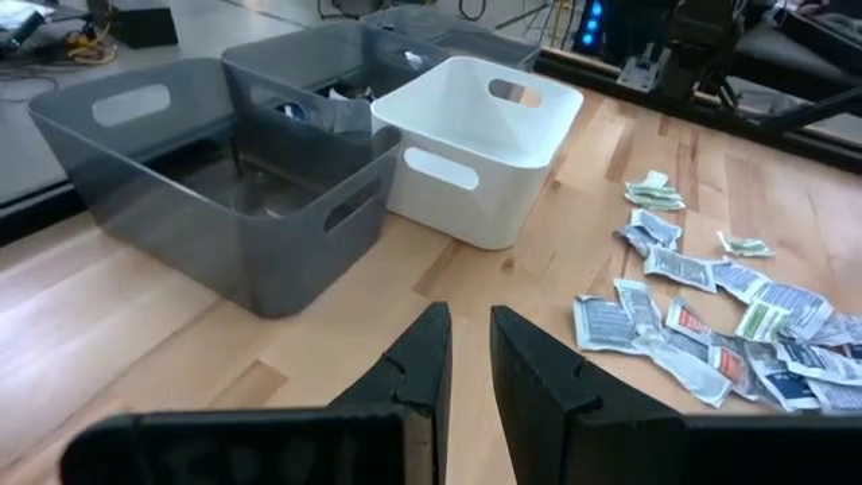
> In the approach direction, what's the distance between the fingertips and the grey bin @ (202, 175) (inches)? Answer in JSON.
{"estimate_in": 10.8}
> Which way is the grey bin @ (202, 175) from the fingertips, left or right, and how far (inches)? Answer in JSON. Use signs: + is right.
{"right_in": -8.3}
